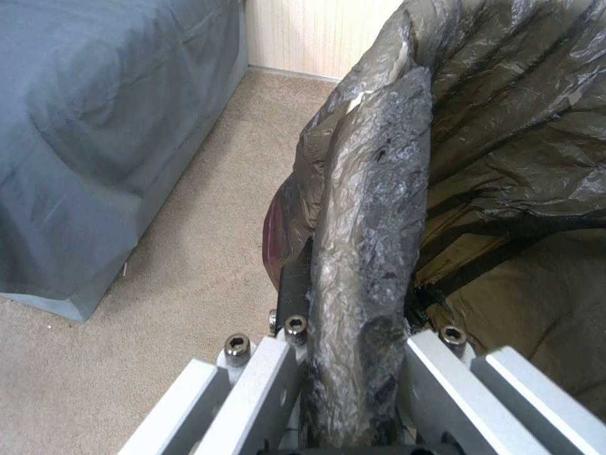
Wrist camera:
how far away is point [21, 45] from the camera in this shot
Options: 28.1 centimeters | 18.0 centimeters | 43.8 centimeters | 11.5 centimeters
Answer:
43.8 centimeters
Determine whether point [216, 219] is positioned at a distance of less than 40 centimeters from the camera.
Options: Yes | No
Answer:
No
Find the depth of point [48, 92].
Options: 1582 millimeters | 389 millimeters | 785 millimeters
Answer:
389 millimeters
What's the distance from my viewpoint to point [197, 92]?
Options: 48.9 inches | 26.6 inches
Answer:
26.6 inches
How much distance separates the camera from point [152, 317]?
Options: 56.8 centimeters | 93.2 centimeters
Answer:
56.8 centimeters
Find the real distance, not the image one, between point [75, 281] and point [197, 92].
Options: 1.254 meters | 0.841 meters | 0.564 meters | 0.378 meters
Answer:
0.378 meters
